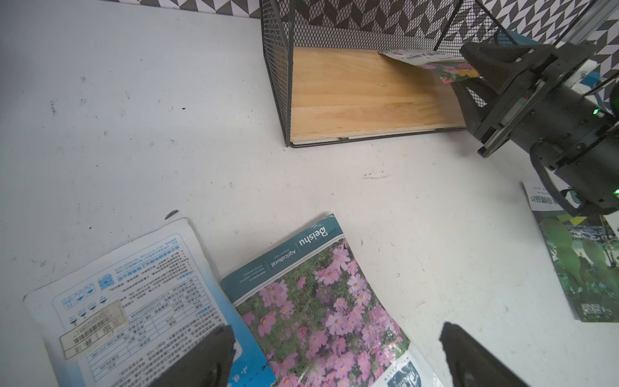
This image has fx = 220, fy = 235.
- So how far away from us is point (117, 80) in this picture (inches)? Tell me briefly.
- 9.4 in.
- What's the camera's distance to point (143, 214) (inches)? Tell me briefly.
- Approximately 7.4 in.
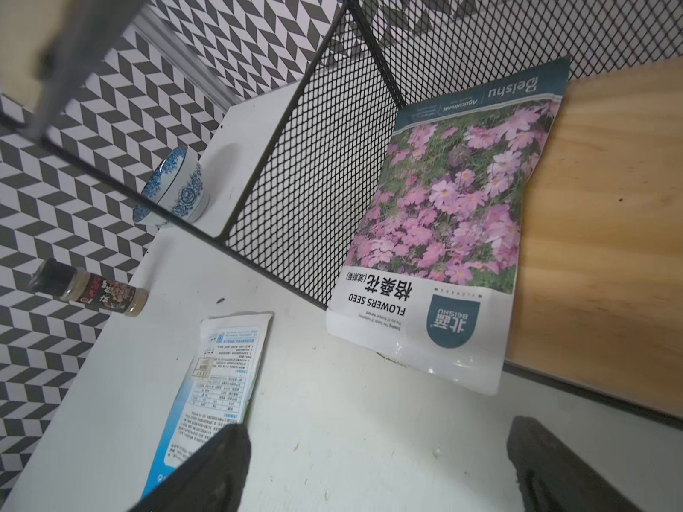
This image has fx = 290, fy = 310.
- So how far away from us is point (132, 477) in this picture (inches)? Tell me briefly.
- 10.6 in.
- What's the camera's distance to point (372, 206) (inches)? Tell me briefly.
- Approximately 8.5 in.
